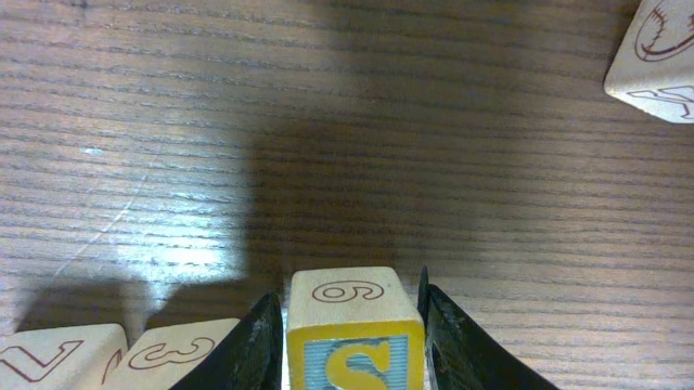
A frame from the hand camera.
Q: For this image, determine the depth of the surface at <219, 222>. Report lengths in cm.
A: About 10 cm from the camera.
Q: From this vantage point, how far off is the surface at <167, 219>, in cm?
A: It's 10 cm away.
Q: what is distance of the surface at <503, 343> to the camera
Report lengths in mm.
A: Depth: 112 mm.
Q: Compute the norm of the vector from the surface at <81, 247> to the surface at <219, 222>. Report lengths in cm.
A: Somewhere around 4 cm.
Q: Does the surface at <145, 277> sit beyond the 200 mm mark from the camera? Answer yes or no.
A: no
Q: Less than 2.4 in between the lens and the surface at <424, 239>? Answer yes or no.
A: no
